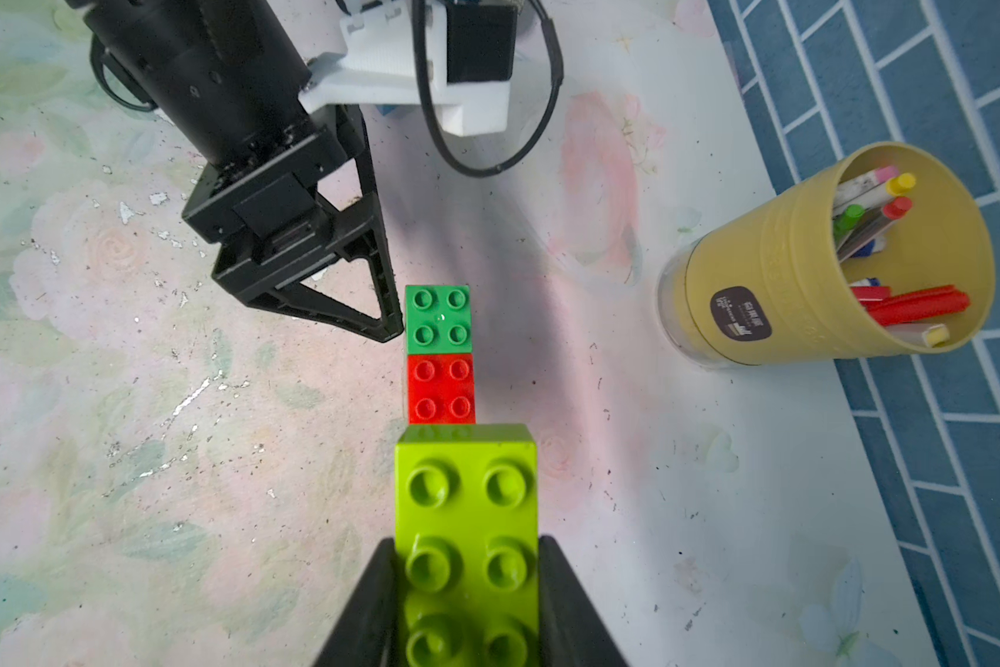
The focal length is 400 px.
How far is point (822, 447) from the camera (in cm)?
39.2
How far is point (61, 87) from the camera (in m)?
0.310
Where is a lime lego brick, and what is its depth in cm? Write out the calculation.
Pixel: (465, 482)
Edge pixels: (395, 547), (537, 545)
Size in the image = sqrt((537 - 395)^2 + (547 - 545)^2) = 142 px
True size: about 2.9 cm
Depth = focal length * true size / size in the image = 400 * 2.9 / 142 = 8.2 cm
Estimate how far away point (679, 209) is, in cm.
40.6
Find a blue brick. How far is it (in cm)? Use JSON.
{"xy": [919, 86], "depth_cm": 33.5}
